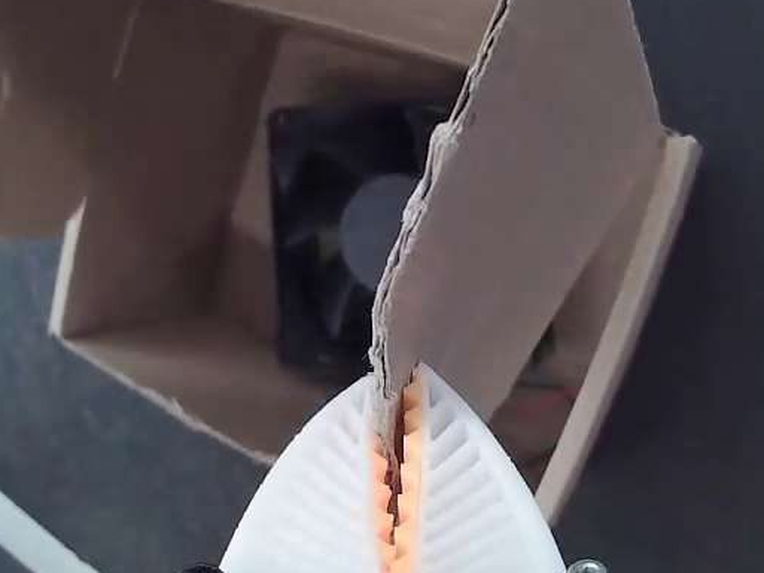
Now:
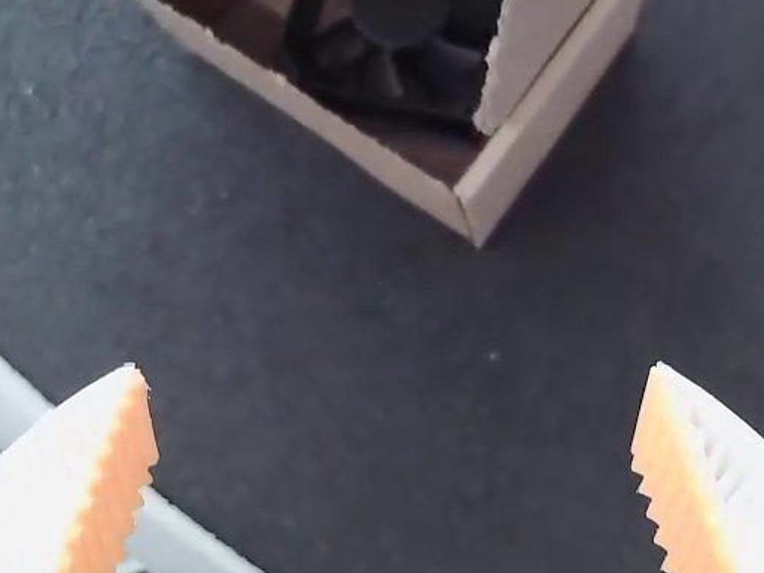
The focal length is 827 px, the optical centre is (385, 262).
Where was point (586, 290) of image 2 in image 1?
[692, 520]
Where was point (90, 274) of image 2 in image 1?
[175, 524]
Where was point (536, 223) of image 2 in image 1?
[632, 455]
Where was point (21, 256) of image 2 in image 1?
[105, 502]
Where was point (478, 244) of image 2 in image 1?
[566, 496]
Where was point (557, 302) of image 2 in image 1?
[661, 535]
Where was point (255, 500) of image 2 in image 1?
out of view
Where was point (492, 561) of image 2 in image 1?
out of view
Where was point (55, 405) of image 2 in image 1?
out of view
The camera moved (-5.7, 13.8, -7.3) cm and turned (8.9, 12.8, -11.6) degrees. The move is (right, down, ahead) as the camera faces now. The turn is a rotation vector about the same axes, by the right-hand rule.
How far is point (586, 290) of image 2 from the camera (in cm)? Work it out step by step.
In image 1: (692, 520)
Lens distortion: too large to triangulate
Estimated depth ≈ 33.7 cm
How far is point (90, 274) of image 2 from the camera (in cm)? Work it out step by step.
In image 1: (175, 524)
Lens distortion: too large to triangulate
Estimated depth ≈ 37.5 cm
